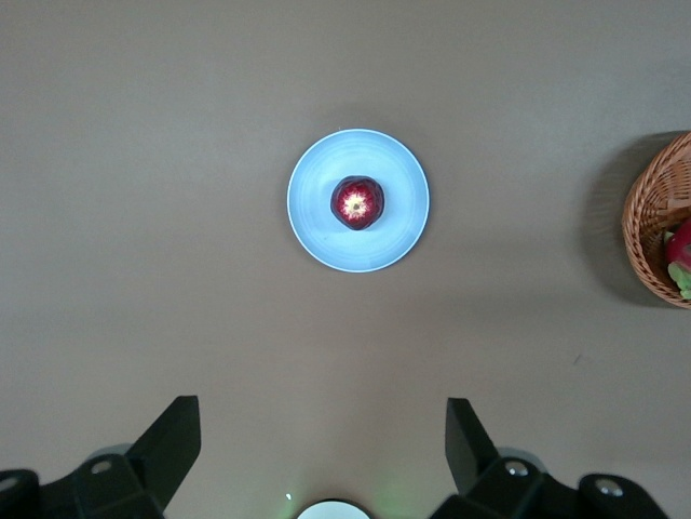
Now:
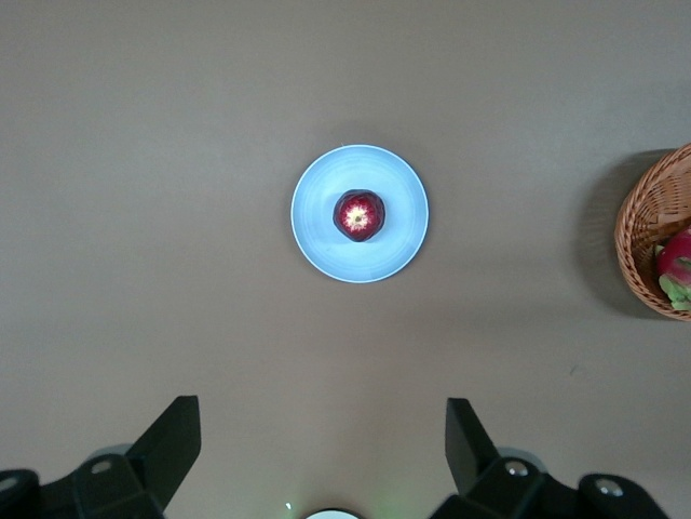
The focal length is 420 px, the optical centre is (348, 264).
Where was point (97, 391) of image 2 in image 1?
[94, 384]
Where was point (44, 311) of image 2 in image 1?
[38, 304]
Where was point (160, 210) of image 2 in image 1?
[153, 199]
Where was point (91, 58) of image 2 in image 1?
[76, 40]
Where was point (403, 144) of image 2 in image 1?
[403, 128]
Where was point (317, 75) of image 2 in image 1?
[313, 56]
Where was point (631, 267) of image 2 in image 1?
[639, 255]
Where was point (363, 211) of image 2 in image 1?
[361, 198]
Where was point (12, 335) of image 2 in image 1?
[6, 328]
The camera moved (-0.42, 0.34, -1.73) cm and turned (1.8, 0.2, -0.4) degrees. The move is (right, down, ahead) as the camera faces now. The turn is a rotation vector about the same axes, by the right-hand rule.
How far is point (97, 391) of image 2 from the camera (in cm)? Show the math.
Match in image 1: (94, 384)
Lens distortion: small
Without the rotation = (94, 384) rotated by (-1.8, -0.2, 0.4) degrees = (89, 397)
Shift in x = 89 - 97 = -8 px, too small to triangulate
Depth ~ 69.8 cm
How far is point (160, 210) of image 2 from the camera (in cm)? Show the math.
Match in image 1: (153, 199)
Lens distortion: small
Without the rotation = (153, 199) rotated by (-1.8, -0.2, 0.4) degrees = (152, 211)
Shift in x = 152 - 160 = -8 px, too small to triangulate
Depth ~ 64.6 cm
